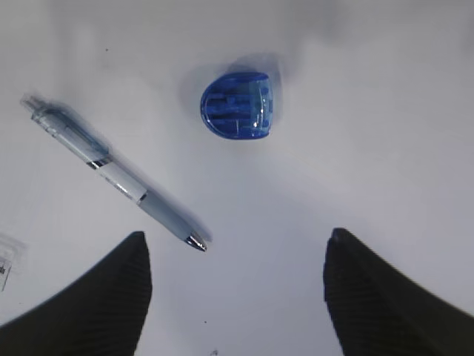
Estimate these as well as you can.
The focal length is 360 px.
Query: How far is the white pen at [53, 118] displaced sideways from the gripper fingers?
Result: left by 0.110 metres
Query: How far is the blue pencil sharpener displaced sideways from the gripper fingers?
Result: right by 0.004 metres
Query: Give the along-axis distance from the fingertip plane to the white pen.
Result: 0.121 metres
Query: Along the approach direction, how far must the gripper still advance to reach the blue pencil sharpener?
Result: 0.097 metres
